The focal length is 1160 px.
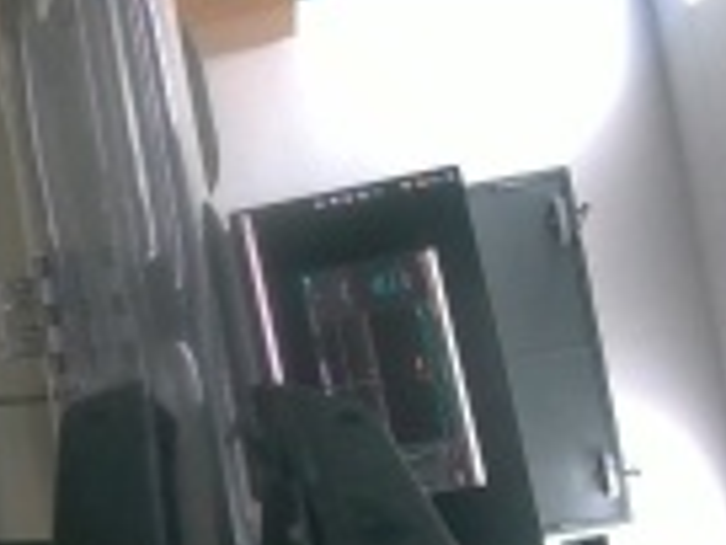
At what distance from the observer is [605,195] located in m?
4.203

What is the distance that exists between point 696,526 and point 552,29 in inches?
68.41

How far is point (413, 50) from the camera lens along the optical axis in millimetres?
4179

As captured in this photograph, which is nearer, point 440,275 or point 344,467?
point 344,467

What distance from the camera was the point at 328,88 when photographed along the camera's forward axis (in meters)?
4.141

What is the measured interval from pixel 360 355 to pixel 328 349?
4.8 centimetres

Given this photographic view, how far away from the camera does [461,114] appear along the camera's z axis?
4.176m

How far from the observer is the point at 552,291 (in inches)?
161.29

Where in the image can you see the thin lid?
(93, 173)

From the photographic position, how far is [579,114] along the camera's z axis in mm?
4220

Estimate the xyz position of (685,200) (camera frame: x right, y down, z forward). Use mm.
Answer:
(1037, -222, 4230)

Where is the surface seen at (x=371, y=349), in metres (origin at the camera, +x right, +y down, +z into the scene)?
(0.006, 0.119, 1.796)

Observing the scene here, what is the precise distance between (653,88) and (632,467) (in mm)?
1271

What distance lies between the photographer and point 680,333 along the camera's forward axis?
418.6 cm

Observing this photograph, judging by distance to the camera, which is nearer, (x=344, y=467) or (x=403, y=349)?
(x=344, y=467)

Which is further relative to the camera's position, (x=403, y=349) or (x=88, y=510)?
(x=403, y=349)

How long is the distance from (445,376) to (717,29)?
254.4 cm

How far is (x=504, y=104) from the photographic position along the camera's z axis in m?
4.195
